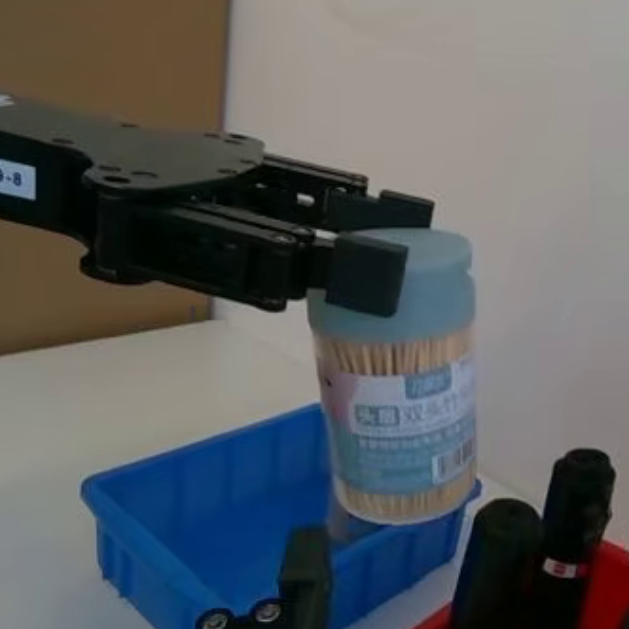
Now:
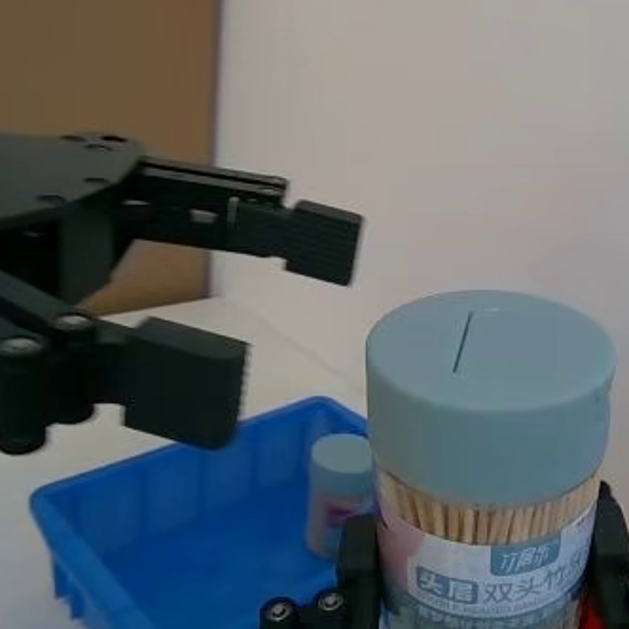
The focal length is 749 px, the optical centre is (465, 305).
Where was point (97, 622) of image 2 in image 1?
[146, 592]
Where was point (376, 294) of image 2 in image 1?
hidden
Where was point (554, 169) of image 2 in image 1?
[545, 187]
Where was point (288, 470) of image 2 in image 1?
[305, 468]
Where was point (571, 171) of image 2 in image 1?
[561, 188]
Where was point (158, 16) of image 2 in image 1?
[171, 54]
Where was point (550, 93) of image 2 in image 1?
[541, 120]
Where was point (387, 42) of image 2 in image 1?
[389, 77]
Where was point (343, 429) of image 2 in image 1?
hidden
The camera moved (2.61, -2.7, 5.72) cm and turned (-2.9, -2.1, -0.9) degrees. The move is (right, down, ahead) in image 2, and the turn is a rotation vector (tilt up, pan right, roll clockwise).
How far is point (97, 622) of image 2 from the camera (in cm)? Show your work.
Match in image 1: (146, 592)
Lens distortion: small
Corrected for the turn = (146, 592) rotated by (2.9, 2.1, 0.9) degrees = (179, 541)
Shift in x = 179 - 97 = 82 px
Pixels from centre = 179 - 465 = -286 px
Depth = (focal length × move right - pixels from centre × move ahead) / shift = (749 × 2.61 - (-286) × 5.72) / 82 = (1954.89 - (-1635.92)) / 82 = 3590.81 / 82 = 43.8 cm
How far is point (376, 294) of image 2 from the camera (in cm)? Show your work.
Match in image 1: hidden, so can't triangulate
Depth by eye ≈ 73.5 cm
